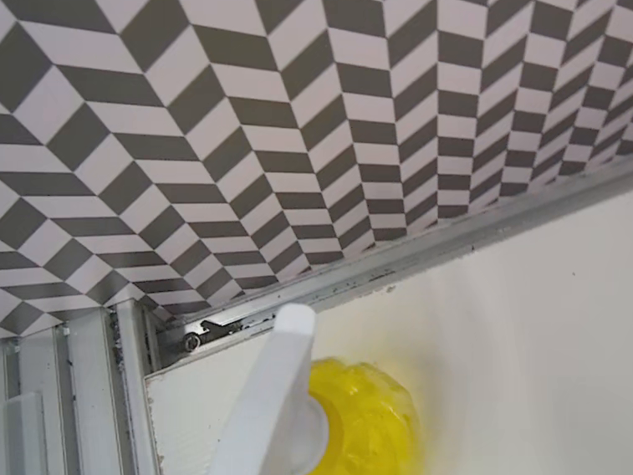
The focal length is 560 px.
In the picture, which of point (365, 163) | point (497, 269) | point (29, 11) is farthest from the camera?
point (497, 269)

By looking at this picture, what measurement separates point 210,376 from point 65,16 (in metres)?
0.22

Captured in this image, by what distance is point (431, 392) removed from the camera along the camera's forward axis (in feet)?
1.10

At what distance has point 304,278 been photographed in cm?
39.7

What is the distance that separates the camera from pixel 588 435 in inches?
12.17

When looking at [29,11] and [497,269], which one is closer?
[29,11]

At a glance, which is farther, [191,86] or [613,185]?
[613,185]

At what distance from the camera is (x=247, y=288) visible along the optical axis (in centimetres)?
40.2

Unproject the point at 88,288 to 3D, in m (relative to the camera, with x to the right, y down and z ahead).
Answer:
(-0.128, 0.028, 0.352)

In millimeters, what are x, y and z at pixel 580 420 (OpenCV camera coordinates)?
(156, 100, 313)

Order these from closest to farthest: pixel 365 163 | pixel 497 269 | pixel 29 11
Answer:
1. pixel 29 11
2. pixel 365 163
3. pixel 497 269

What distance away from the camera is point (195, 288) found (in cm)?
38.1

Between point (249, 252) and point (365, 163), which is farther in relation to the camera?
point (249, 252)

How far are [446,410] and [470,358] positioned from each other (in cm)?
3.3

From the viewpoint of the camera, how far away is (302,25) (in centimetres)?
22.8

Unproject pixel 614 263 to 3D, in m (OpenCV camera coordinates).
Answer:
(0.197, 0.016, 0.345)

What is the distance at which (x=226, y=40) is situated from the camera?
8.88 inches

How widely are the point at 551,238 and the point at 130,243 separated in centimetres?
25.9

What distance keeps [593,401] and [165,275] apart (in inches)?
10.45

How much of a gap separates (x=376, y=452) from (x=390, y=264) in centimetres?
15.1

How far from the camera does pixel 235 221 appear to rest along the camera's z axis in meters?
0.33

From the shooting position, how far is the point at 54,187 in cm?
27.1

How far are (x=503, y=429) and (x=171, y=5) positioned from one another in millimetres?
267
